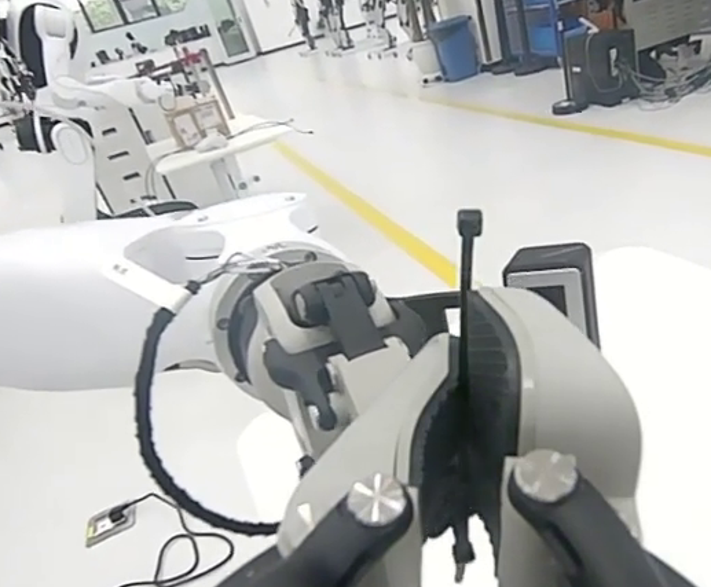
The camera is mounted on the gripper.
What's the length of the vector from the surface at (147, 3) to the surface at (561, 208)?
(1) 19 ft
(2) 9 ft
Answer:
(1)
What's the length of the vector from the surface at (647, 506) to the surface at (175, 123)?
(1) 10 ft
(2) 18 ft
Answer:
(1)
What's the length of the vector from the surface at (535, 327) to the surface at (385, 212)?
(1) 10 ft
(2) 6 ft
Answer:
(1)
